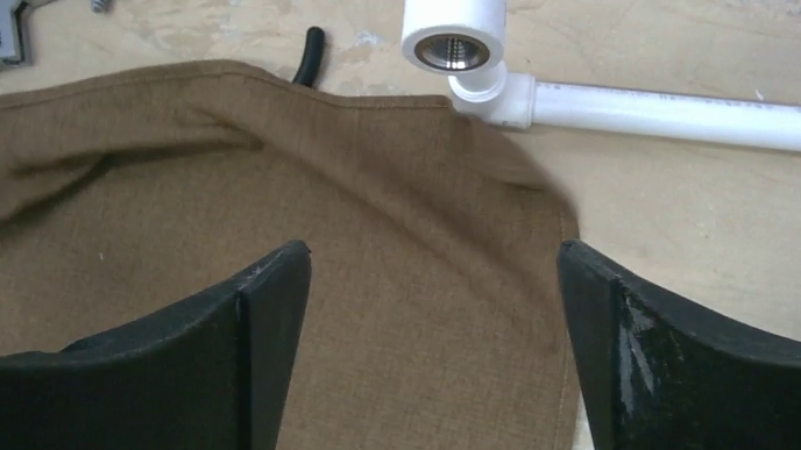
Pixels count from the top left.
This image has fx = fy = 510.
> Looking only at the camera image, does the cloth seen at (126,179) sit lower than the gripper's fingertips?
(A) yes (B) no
B
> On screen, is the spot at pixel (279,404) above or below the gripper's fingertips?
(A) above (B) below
B
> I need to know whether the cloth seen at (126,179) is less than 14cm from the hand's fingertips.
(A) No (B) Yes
A
